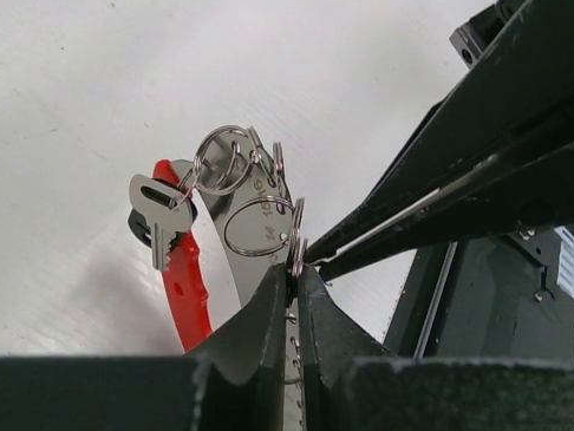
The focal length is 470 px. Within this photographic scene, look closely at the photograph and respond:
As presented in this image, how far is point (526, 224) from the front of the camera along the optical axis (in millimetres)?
113

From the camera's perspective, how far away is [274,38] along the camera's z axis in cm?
34.4

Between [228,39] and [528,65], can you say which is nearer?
[528,65]

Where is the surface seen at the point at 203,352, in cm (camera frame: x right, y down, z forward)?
(-1.5, 2.4, 8.1)

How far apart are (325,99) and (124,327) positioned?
0.214m

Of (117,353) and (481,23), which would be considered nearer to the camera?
(481,23)

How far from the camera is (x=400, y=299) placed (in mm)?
309

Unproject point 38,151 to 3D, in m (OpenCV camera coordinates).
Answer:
(-0.124, -0.032, 0.233)

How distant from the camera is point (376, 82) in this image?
1.248 feet

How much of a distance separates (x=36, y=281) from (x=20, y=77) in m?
0.110

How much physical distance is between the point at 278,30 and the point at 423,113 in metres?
0.141

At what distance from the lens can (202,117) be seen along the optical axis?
0.941 feet

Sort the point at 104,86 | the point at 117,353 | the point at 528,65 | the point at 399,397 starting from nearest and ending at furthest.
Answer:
the point at 399,397, the point at 528,65, the point at 117,353, the point at 104,86

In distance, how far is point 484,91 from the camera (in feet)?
0.352

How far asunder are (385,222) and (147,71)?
20.2cm

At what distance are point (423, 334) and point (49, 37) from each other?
29.1 centimetres

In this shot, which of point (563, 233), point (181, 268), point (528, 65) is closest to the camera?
point (528, 65)

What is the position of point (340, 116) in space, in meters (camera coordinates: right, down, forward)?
(0.040, -0.074, 0.345)

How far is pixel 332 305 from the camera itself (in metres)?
0.108

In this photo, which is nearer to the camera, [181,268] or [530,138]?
[530,138]

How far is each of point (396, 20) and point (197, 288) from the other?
34.5cm

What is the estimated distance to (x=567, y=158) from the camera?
0.099 m

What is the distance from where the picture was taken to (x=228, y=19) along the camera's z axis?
1.080ft
